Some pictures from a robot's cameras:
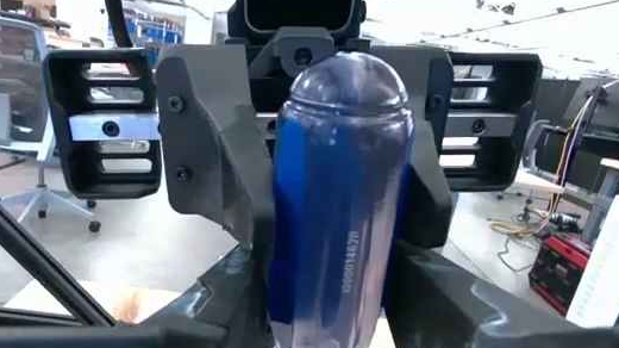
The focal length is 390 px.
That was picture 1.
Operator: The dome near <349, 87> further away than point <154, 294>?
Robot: No
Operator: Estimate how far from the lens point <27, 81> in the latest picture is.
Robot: Roughly 1841 millimetres
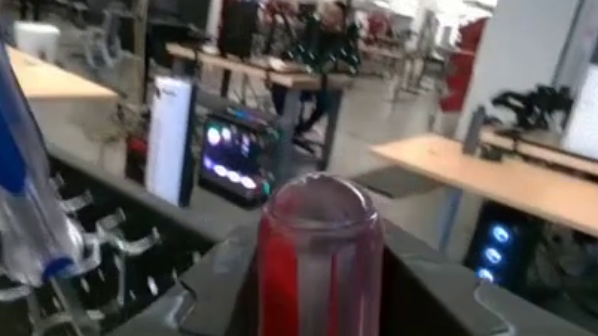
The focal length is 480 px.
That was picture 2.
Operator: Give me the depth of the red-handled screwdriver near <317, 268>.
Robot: Roughly 81 millimetres
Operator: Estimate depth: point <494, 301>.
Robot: Roughly 70 millimetres
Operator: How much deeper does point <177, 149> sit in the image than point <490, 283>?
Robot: Roughly 1730 millimetres
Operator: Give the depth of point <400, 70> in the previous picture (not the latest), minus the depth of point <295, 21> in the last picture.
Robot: -3286 millimetres
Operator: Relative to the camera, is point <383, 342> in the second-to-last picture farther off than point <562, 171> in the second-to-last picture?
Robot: No
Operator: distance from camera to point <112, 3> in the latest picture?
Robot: Roughly 4182 millimetres
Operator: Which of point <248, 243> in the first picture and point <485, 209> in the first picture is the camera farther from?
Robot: Point <485, 209> in the first picture
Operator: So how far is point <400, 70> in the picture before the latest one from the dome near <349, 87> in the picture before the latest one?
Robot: Roughly 66 millimetres
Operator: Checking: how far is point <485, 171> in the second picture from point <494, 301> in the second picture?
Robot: Roughly 2351 millimetres
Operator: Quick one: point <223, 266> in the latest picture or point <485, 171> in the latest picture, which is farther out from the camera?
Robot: Point <485, 171> in the latest picture
